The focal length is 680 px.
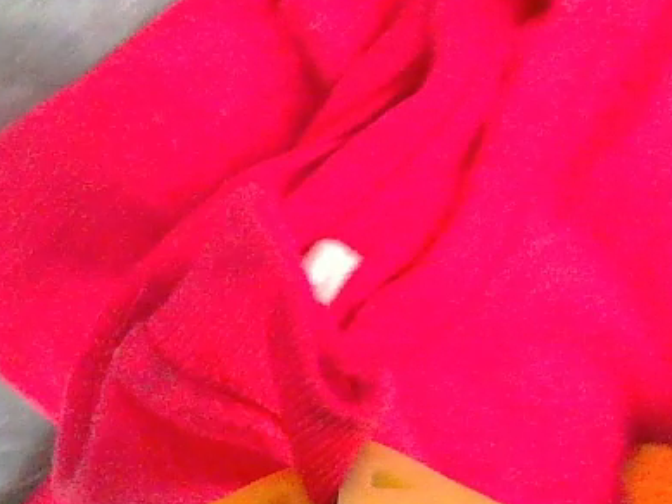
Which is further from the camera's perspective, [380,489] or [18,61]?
[18,61]

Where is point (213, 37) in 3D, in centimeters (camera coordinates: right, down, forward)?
(-2.9, -5.1, 15.8)

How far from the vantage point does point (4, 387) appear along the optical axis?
0.159 m

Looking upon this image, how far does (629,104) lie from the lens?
7.87 inches

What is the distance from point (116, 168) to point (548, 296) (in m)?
0.129

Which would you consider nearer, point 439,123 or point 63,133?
point 63,133

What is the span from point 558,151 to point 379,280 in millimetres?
65

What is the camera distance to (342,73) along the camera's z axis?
170 millimetres

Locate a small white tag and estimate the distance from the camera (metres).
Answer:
(330, 268), 0.174 metres

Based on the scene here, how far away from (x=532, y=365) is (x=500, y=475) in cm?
3.6

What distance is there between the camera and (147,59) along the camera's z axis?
0.152m

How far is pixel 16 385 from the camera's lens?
157 mm

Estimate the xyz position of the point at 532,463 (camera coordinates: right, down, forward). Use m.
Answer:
(0.061, 0.066, 0.215)

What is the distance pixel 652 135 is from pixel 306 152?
106 millimetres

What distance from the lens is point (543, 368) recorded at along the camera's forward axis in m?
0.210

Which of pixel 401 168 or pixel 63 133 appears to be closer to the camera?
pixel 63 133

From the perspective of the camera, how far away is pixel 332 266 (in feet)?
0.570

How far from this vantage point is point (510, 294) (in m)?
0.203

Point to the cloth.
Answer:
(327,446)
